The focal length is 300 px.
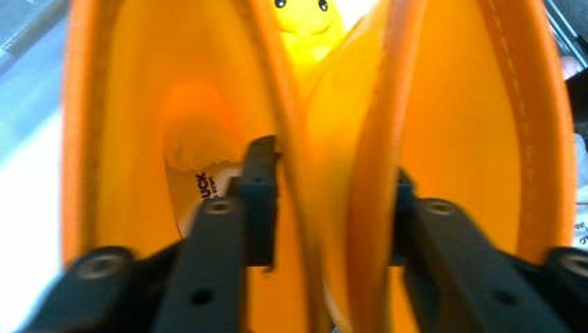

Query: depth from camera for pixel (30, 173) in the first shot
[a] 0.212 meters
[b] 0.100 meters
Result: [a]
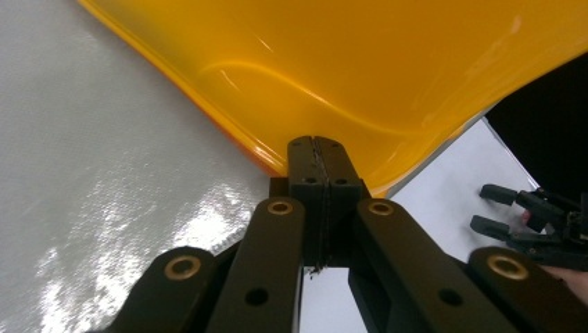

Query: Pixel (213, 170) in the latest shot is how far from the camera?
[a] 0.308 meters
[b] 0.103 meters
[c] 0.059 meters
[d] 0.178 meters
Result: [a]
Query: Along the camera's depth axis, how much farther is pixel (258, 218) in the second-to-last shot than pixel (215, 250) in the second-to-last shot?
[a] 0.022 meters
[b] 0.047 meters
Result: [a]
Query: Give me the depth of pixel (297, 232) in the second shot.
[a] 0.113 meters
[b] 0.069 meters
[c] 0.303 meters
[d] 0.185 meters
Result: [b]
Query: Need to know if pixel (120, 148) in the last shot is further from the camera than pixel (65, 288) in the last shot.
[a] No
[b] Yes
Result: [b]
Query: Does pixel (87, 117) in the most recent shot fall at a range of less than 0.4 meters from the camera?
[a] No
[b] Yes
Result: [b]
